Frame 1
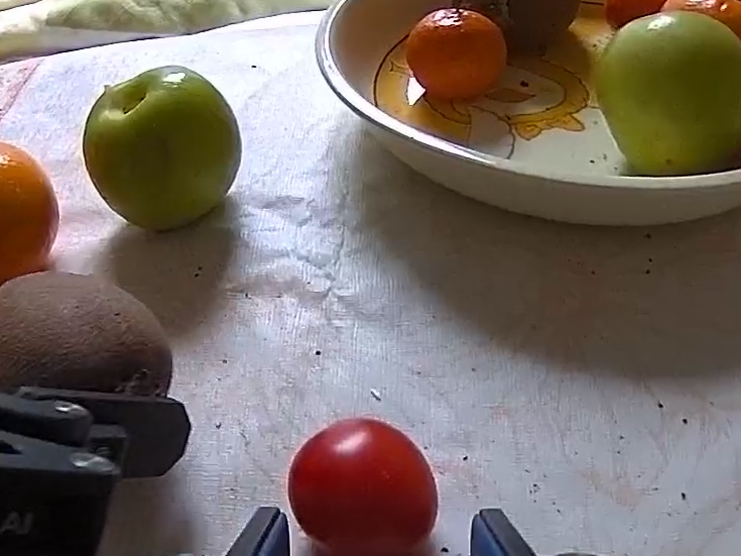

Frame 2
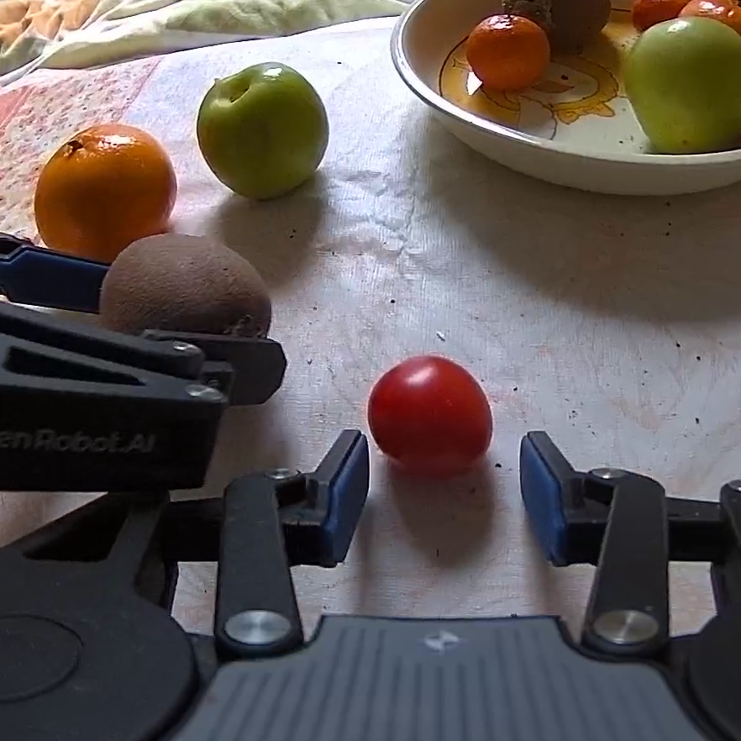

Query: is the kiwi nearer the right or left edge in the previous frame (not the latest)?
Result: left
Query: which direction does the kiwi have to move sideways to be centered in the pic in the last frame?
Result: right
